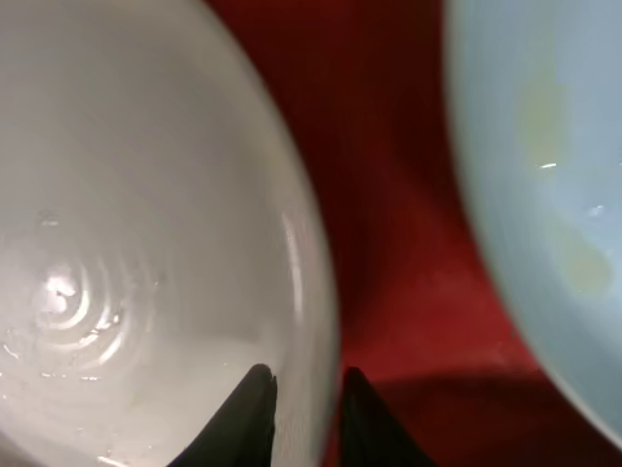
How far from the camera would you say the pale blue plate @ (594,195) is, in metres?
About 0.08 metres
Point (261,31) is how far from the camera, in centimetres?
About 9 centimetres
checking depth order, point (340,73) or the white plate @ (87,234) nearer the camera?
Point (340,73)
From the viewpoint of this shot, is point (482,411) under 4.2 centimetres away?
No
